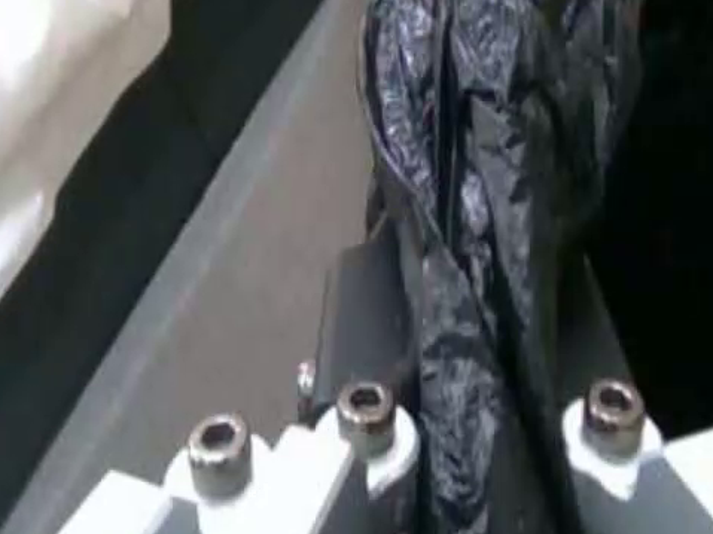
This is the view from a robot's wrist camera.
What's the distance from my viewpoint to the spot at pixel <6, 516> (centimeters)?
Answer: The depth is 44.0 cm.
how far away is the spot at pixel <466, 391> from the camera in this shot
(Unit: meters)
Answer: I'd estimate 0.103 m.
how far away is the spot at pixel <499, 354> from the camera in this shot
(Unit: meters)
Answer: It's 0.105 m away.
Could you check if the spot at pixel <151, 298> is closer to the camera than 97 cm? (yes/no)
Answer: yes
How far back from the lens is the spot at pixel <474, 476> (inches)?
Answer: Looks like 3.9 in.
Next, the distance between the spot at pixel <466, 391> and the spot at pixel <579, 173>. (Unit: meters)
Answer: Around 0.035 m, point to point.
